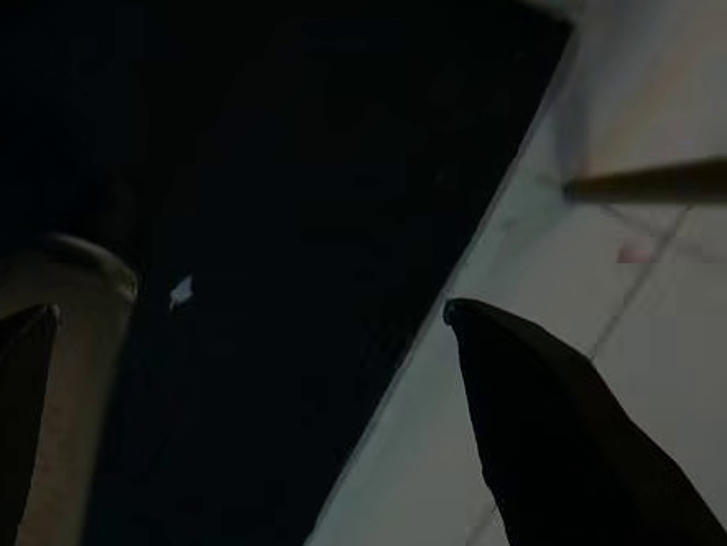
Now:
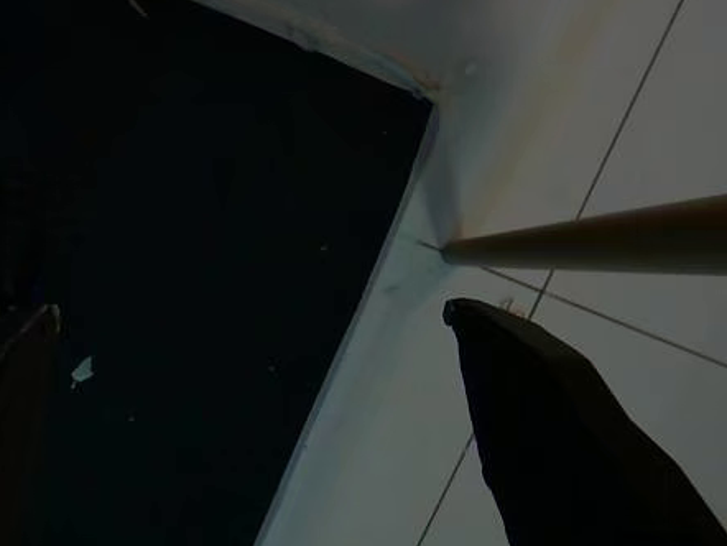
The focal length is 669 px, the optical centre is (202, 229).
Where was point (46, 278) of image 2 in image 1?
[160, 204]
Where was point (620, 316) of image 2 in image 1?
out of view
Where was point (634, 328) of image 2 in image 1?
out of view
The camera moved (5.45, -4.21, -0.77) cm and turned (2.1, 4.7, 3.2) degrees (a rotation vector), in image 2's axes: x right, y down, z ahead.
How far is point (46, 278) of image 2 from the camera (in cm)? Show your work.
Same point in image 1: (160, 204)
Lens distortion: small
With the camera's turn undone = (160, 204) rotated by (-2.1, -4.7, -3.2) degrees = (104, 232)
Parallax in x = 104 - 46 = 58 px
Pixels from centre = 104 - 202 = -98 px
Depth = (focal length × move right - pixels from centre × move ahead) / parallax = (669 × 5.45 - (-98) × (-0.77)) / 58 = (3646.05 - 75.46) / 58 = 3570.59 / 58 = 61.6 cm
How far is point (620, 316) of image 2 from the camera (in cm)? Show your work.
Same point in image 1: out of view, so can't triangulate
Depth by eye ≈ 68.2 cm
